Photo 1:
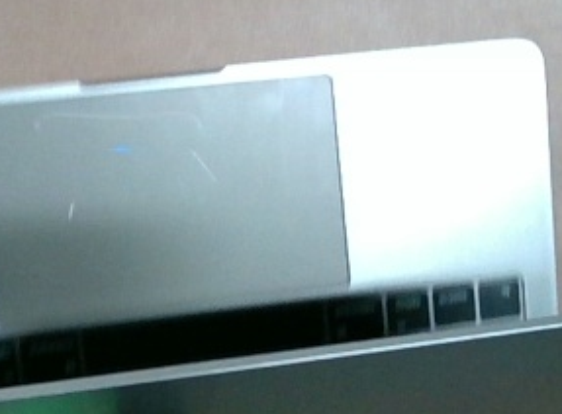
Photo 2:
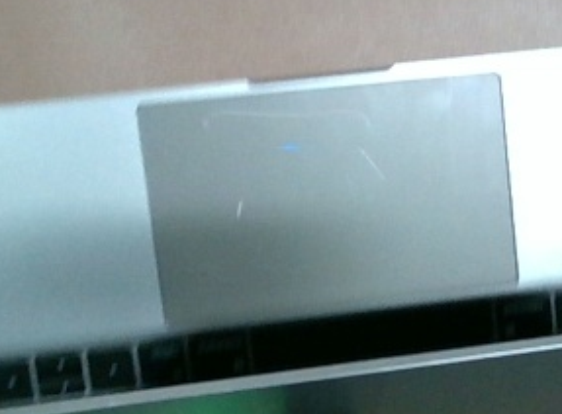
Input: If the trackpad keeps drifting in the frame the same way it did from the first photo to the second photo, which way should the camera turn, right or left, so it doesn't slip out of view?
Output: right
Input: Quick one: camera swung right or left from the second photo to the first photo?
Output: right
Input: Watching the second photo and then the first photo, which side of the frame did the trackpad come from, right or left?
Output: right
